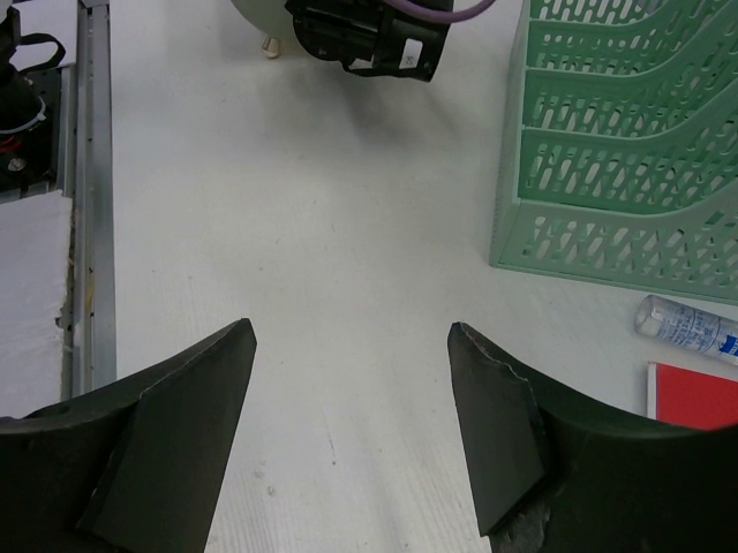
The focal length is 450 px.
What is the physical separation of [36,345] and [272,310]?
0.671 feet

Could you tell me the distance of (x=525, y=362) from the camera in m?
0.359

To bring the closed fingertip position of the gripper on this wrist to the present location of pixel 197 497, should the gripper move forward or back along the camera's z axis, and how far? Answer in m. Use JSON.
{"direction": "back", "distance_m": 0.046}

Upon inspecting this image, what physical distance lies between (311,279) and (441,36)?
0.228 m

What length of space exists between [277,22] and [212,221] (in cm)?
22.8

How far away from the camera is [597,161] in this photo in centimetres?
38.0

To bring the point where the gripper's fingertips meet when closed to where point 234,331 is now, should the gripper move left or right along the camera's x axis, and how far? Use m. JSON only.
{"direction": "left", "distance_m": 0.034}

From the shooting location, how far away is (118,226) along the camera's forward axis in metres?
0.450

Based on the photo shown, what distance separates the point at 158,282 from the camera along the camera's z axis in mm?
414

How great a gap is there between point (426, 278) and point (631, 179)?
7.73 inches

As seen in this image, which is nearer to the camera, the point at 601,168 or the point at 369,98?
the point at 601,168

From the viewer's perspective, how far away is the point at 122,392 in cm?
8.7

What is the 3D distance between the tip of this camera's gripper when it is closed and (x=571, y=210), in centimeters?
24.3

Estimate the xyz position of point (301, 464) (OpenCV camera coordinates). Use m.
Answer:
(-0.049, 0.132, 0.328)

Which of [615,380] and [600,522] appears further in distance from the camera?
[615,380]

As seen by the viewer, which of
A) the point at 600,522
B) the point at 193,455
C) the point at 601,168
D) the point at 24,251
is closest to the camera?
the point at 600,522

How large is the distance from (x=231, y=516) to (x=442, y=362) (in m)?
0.191

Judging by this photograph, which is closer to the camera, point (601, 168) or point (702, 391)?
point (702, 391)

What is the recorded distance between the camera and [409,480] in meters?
0.319

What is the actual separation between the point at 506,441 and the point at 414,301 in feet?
0.983

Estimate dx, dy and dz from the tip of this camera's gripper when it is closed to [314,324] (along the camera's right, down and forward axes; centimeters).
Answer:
(-4.1, 1.8, 23.6)

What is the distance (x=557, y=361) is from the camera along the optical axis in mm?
359

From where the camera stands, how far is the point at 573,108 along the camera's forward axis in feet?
1.410

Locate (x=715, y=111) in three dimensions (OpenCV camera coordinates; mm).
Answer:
(248, -124, 321)

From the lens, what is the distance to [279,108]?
52.9 centimetres

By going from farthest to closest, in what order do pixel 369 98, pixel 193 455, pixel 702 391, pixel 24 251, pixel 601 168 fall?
pixel 369 98, pixel 24 251, pixel 601 168, pixel 702 391, pixel 193 455

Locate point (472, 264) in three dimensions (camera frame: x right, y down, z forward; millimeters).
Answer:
(93, -17, 409)
